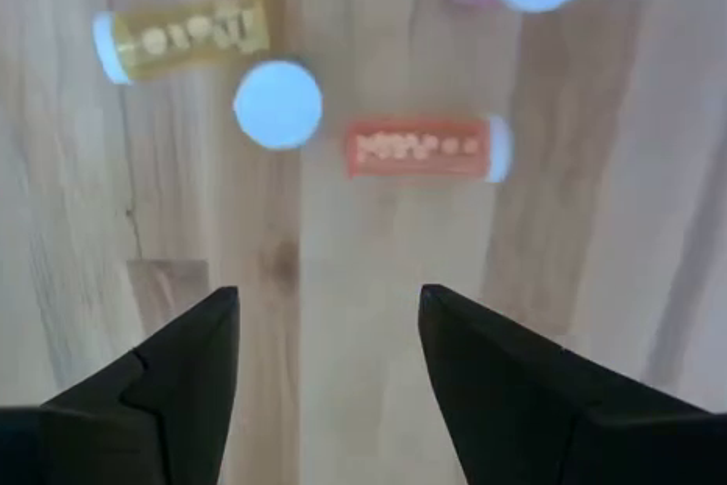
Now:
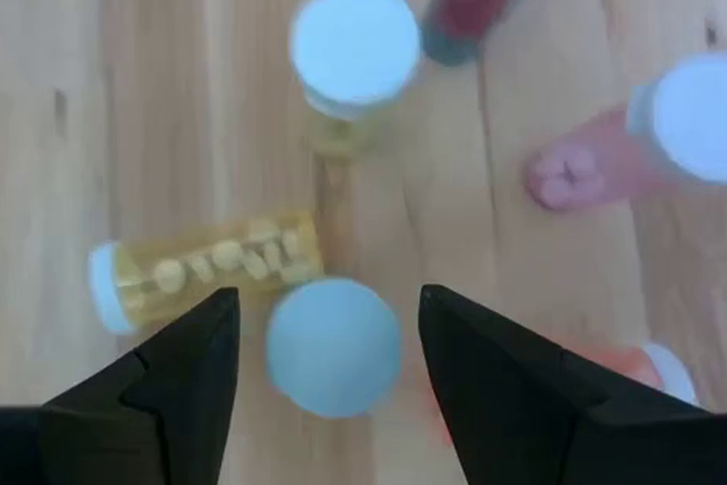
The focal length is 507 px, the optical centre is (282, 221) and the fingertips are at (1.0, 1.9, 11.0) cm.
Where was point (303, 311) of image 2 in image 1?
[260, 90]
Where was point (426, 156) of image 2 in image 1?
out of view
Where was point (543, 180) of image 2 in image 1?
out of view
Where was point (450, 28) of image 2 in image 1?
out of view
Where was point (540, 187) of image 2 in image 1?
out of view
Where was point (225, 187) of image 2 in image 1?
out of view
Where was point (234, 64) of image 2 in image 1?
out of view
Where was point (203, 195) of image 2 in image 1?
out of view
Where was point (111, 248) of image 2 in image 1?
[109, 19]
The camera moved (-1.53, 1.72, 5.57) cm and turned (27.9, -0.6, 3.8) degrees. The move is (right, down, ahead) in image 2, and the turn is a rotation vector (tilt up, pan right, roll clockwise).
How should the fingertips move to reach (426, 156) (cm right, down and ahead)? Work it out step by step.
In image 1: out of view, so can't triangulate
Depth ≈ 16.2 cm
Right of the camera = (x − centre x) × depth / focal length = (426 − 282) × 16.2 / 507 = 4.6 cm
Down from the camera = (y − centre y) × depth / focal length = (156 − 221) × 16.2 / 507 = -2.1 cm
From the fingertips = (right, down, depth) − fingertips = (4.6, -2.1, 16.2) − (1.0, 1.9, 11.0) = (3.6, -4.0, 5.2) cm
Between the fingers? no
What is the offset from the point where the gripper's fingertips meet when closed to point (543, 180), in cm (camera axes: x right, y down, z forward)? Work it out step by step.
In image 1: out of view, so can't triangulate
Depth ≈ 15.0 cm
Right of the camera = (x − centre x) × depth / focal length = (543 − 282) × 15.0 / 507 = 7.7 cm
Down from the camera = (y − centre y) × depth / focal length = (180 − 221) × 15.0 / 507 = -1.2 cm
From the fingertips = (right, down, depth) − fingertips = (7.7, -1.2, 15.0) − (1.0, 1.9, 11.0) = (6.7, -3.1, 4.0) cm
Between the fingers? no
